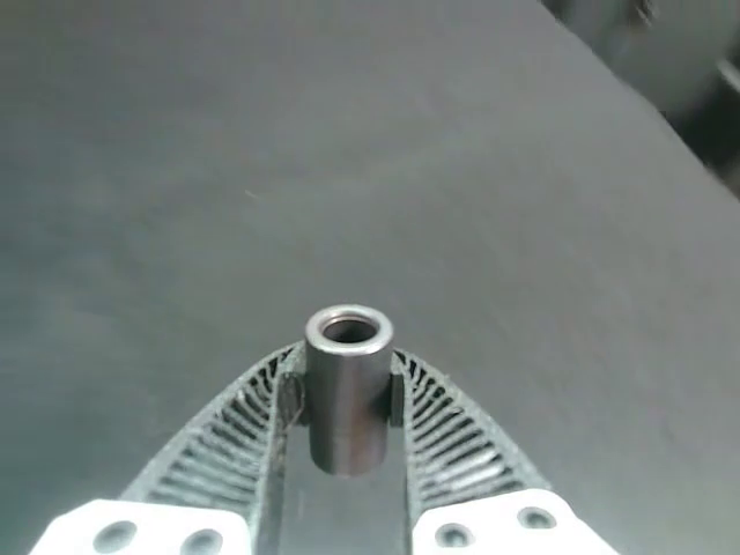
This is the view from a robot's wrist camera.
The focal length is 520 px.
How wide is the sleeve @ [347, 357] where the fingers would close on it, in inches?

Approximately 0.8 in.

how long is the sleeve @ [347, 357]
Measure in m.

Approximately 0.043 m.

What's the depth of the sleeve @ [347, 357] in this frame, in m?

Approximately 0.113 m.

